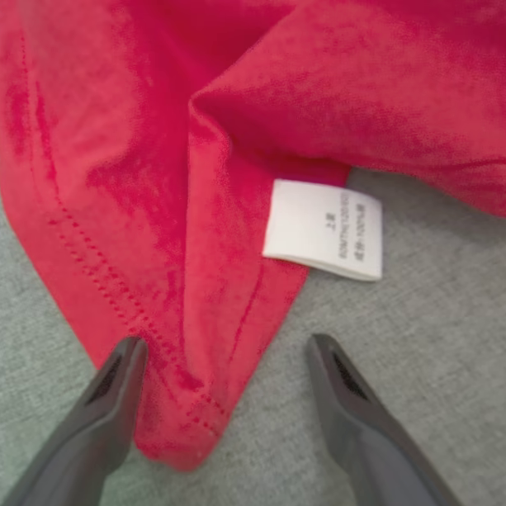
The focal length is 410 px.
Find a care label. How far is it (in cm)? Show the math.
Position in the image: (325, 217)
Edges: (268, 220), (381, 239)
Span in pixels = sqrt((381 - 268)**2 + (239 - 220)**2) = 115 px
True span ~ 3.0 cm
Depth = focal length * true span / span in pixels = 410 * 3.0 / 115 = 10.7 cm
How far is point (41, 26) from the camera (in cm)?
10.2
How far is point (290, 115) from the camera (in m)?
0.098
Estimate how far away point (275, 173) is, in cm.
11.0
